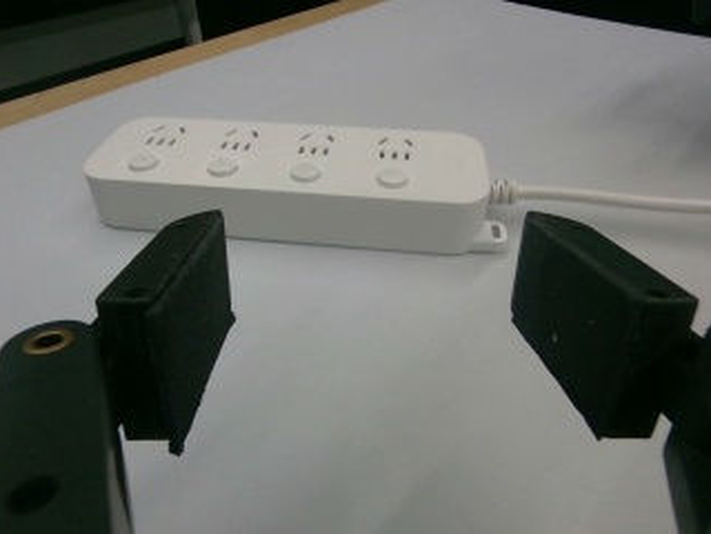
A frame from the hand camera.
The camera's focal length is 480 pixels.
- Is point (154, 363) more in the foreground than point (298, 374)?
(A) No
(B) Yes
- (B)
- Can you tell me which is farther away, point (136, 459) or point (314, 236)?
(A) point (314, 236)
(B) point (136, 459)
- (A)
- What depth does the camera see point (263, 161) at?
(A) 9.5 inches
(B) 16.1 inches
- (A)
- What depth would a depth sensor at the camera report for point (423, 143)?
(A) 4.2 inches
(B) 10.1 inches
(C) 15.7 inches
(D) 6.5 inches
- (B)
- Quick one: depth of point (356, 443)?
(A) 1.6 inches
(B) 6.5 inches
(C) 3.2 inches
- (B)
